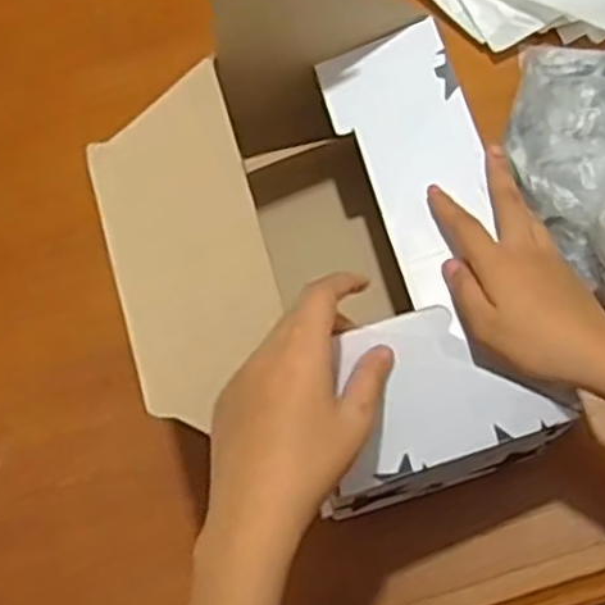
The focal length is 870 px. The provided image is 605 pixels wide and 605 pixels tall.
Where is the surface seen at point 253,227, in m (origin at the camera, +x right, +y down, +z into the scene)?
(-0.026, -0.043, 0.515)

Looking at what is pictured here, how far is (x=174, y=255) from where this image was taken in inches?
19.06

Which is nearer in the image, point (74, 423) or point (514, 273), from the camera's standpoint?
point (514, 273)

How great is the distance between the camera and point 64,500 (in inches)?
24.72

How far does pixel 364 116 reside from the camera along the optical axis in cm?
55.9

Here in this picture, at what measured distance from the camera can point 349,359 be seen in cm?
44.6

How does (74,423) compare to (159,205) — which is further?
(74,423)

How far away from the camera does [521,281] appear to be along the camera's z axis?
459mm

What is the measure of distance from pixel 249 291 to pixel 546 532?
25.4 centimetres

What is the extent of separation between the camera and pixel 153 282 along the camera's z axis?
47.4cm

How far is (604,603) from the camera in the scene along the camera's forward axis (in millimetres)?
534

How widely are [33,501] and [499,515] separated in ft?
1.083

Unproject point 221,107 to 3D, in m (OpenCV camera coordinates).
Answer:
(-0.046, -0.116, 0.532)

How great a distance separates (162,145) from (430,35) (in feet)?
0.632

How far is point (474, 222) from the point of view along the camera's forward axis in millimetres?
494

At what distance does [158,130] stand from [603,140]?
283 millimetres

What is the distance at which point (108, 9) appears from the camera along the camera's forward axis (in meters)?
0.746

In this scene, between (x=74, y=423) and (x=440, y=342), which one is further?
(x=74, y=423)

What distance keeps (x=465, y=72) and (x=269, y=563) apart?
1.467 feet

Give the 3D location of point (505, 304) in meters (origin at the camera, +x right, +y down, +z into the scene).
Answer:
(0.110, 0.001, 0.458)

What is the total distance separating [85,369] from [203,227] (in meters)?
0.217
